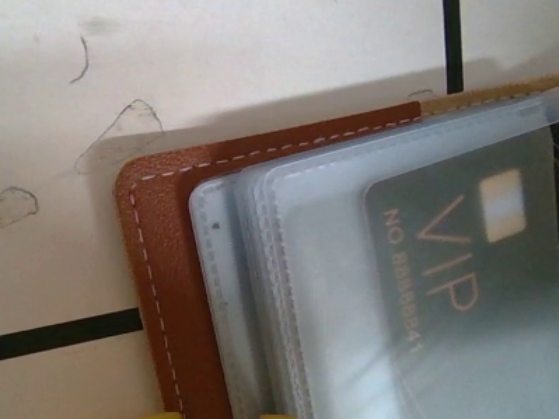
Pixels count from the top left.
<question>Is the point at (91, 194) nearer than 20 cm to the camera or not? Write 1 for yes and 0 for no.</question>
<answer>1</answer>
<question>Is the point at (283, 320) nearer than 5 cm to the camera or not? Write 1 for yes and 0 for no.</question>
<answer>0</answer>
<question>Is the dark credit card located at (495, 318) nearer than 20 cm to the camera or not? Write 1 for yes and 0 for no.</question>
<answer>1</answer>
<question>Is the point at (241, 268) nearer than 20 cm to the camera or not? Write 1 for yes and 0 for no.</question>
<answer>1</answer>
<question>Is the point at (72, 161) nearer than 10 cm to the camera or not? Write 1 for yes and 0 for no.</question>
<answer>1</answer>
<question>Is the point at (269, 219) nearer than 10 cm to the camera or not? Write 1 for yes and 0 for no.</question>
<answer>1</answer>
